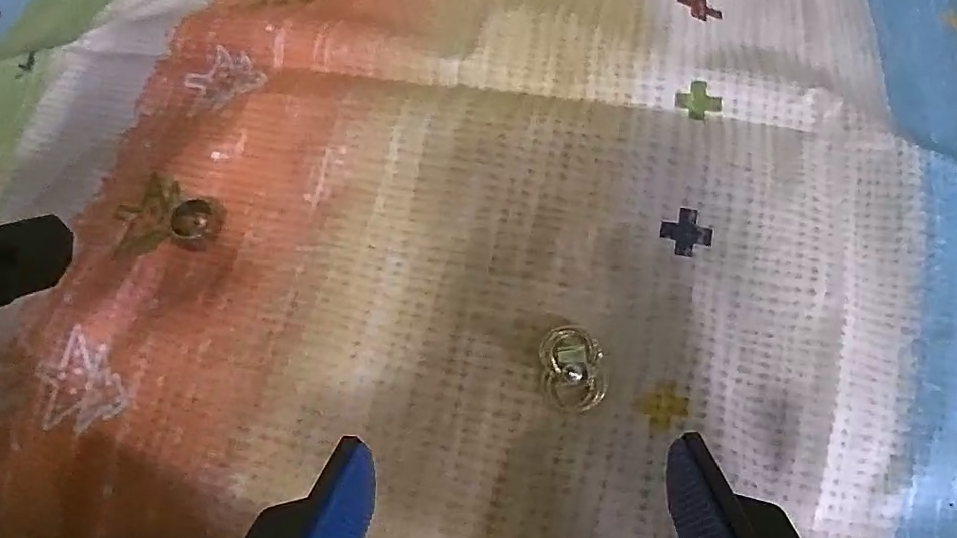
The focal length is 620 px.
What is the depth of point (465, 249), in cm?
19.3
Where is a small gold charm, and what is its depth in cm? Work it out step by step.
Pixel: (568, 355)
Endpoints: (567, 325), (578, 412)
Span in pixels = sqrt((578 - 567)**2 + (412 - 325)**2) = 88 px
Actual span ~ 2.6 cm
Depth = focal length * actual span / span in pixels = 620 * 2.6 / 88 = 18.3 cm
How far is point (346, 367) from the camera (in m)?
0.179
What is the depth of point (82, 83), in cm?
22.6
